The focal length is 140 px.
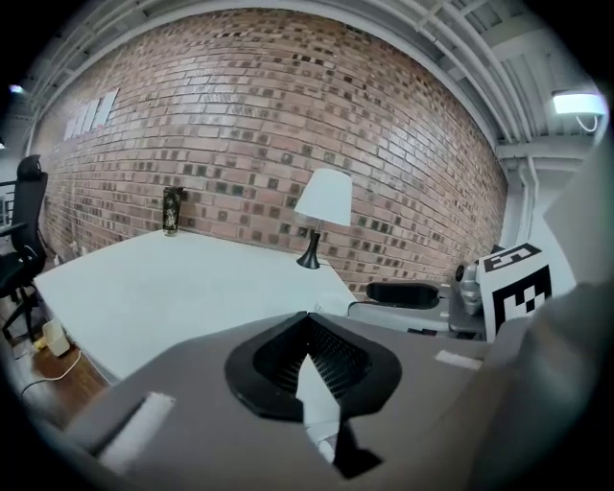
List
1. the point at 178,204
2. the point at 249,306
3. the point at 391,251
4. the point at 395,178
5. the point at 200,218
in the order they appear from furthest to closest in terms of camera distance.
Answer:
the point at 391,251 → the point at 395,178 → the point at 200,218 → the point at 178,204 → the point at 249,306

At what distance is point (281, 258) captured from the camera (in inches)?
23.49

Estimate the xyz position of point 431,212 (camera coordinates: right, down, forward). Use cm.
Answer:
(83.2, -21.1, 77.6)

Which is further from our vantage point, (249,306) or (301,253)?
(301,253)

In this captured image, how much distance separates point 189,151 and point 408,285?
89.5 cm

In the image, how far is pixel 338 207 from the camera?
45.7 centimetres

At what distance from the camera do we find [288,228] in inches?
25.88

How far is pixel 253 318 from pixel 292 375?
0.657 ft

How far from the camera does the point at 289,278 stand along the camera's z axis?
1.476 feet

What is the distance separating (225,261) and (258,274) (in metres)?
0.127

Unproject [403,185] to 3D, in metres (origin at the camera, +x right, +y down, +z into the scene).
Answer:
(0.550, -0.332, 0.696)

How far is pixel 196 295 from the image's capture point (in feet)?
0.828

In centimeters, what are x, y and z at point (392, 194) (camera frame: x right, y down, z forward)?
(47.2, -27.3, 69.8)

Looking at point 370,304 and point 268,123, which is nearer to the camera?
point 370,304

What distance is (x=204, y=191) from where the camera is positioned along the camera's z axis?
0.554 m

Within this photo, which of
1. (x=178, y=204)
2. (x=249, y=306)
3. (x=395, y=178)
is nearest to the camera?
(x=249, y=306)

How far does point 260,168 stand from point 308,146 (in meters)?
0.236

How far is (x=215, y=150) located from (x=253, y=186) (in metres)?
0.255

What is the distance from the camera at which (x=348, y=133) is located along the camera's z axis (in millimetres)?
586

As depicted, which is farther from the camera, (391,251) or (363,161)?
(391,251)

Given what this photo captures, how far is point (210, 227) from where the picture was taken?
597 mm

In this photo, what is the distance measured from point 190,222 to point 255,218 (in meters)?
0.324

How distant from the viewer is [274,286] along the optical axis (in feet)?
1.265
